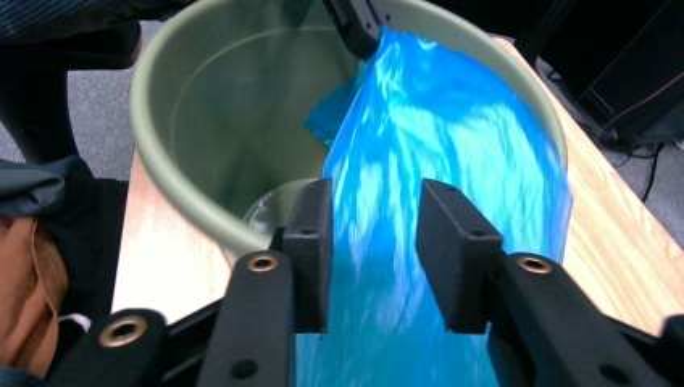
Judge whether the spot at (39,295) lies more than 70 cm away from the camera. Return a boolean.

False

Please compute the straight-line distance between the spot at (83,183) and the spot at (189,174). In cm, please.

Roughly 25.2 cm

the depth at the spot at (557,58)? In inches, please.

Roughly 57.1 in

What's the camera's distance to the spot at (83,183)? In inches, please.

Roughly 14.7 in

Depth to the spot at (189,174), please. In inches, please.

Roughly 8.1 in

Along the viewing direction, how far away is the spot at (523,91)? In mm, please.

Roughly 206 mm

